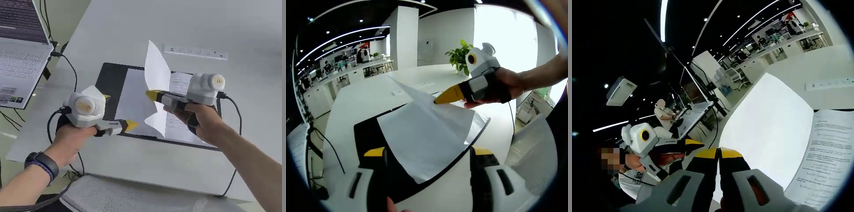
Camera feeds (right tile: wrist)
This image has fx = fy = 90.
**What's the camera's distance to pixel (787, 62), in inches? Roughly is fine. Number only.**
22

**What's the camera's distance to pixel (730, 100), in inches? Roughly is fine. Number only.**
124

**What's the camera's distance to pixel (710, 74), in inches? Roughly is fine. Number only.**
167

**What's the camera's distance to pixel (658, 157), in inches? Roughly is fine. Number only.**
7

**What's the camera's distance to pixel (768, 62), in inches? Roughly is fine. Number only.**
89

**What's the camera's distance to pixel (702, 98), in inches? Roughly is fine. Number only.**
21

